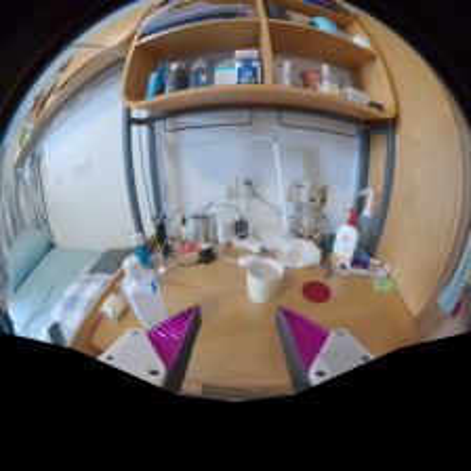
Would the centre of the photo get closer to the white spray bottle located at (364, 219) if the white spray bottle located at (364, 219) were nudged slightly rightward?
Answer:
no
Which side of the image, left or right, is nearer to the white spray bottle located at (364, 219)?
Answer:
right
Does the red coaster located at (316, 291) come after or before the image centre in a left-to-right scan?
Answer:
after
